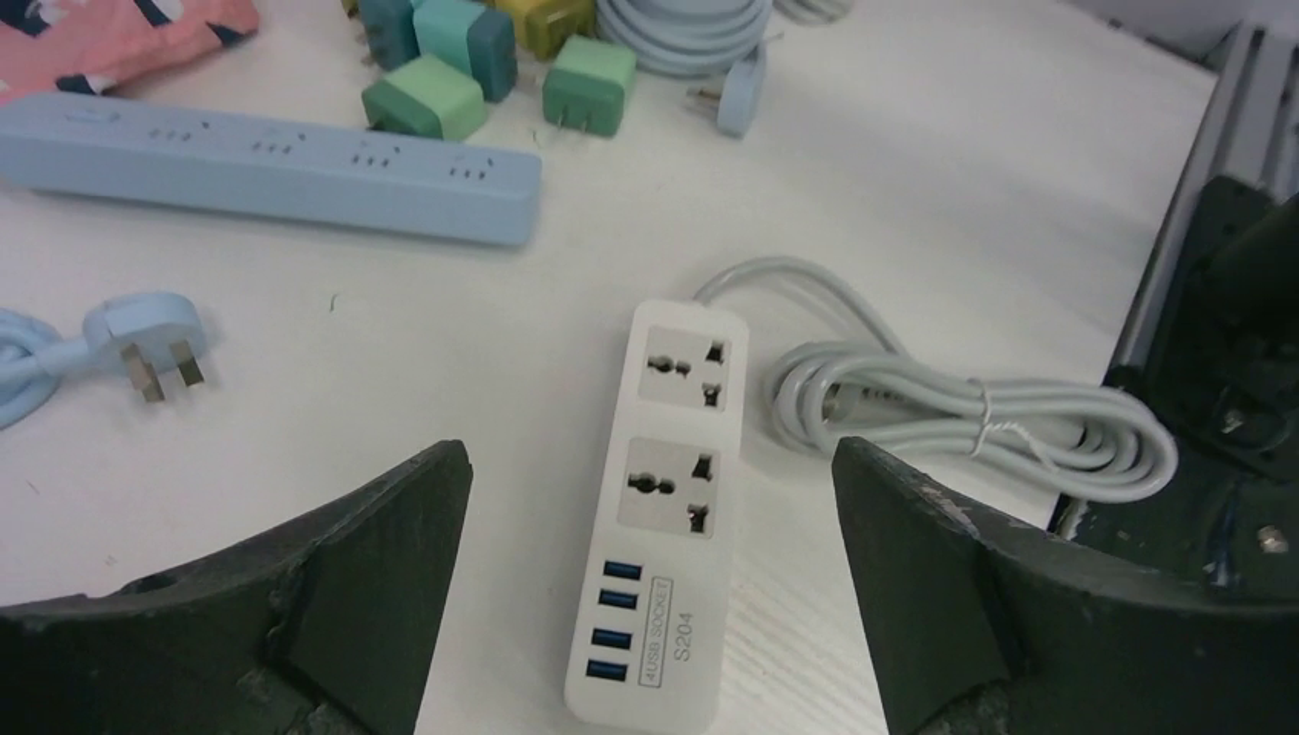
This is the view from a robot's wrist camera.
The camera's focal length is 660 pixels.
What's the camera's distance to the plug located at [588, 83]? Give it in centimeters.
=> about 33.9 cm
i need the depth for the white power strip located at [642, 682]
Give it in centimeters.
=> about 20.4 cm
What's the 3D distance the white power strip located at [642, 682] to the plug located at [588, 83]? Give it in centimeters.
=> about 28.0 cm
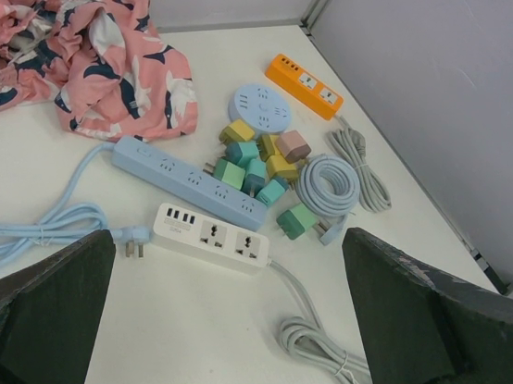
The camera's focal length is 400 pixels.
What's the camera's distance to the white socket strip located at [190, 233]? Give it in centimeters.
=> about 51.5 cm
